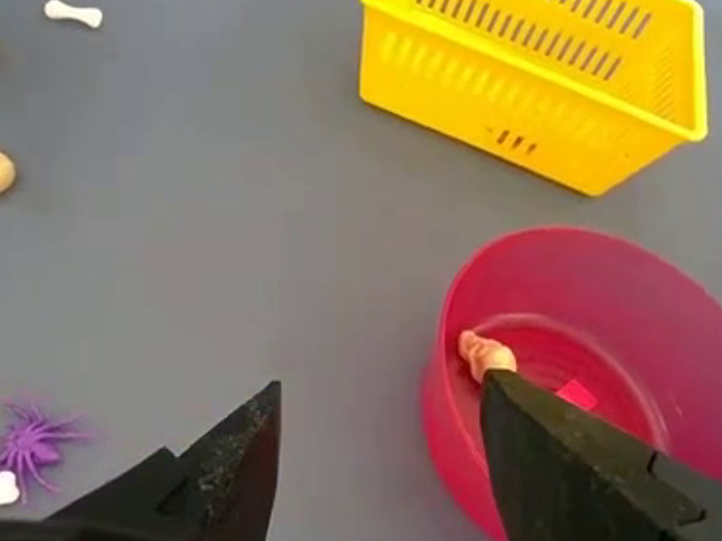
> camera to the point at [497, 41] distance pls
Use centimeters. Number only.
36
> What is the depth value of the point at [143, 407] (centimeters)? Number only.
20
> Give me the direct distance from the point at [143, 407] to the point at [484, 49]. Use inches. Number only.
7
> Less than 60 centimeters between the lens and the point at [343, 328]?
yep
